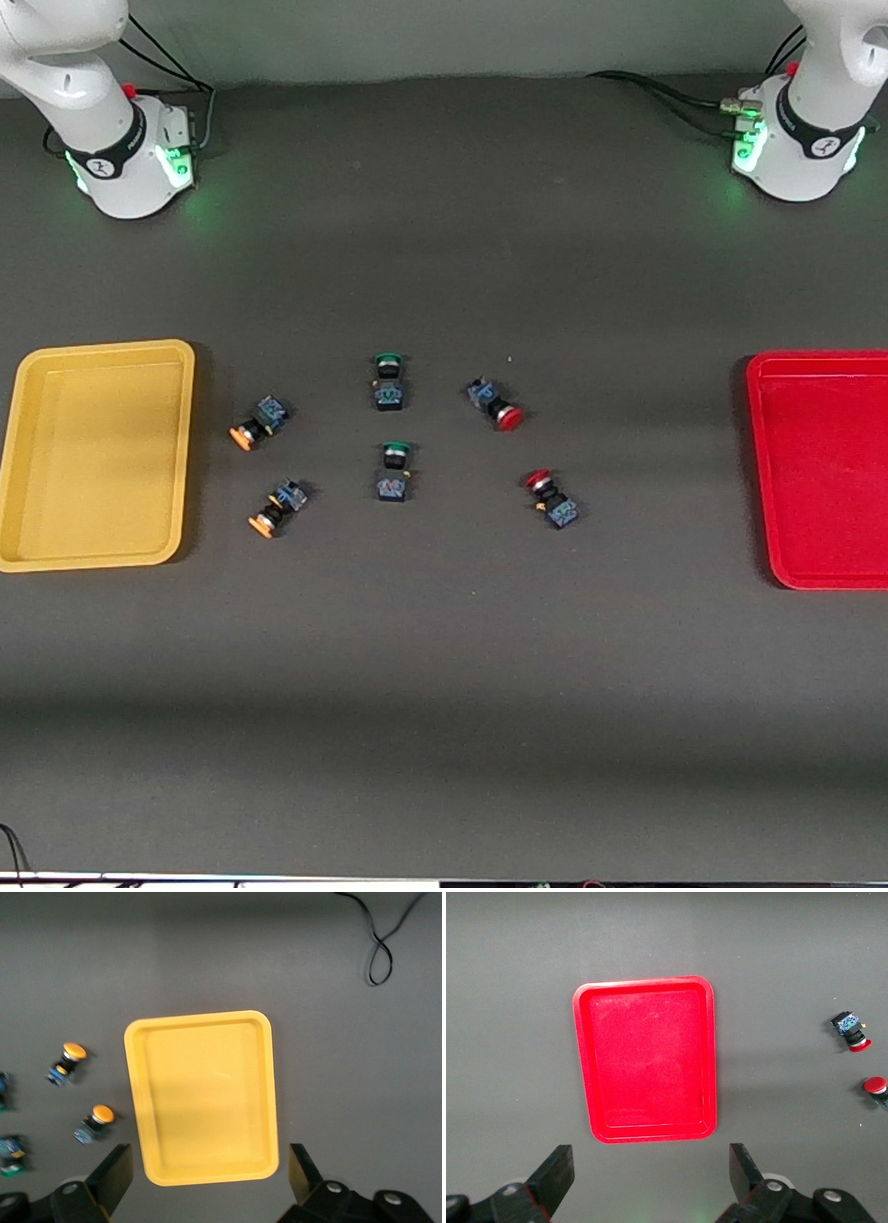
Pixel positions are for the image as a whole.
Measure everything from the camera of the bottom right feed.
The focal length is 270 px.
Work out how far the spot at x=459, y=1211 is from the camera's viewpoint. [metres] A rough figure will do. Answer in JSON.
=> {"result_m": 0.09}
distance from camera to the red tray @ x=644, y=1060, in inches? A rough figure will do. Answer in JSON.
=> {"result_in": 22}
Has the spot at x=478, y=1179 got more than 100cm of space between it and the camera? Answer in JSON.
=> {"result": false}
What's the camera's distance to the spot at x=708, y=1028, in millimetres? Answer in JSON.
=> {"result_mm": 520}
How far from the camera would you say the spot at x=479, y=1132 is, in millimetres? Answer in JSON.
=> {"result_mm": 601}
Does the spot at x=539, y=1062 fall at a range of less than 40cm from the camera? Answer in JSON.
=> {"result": false}
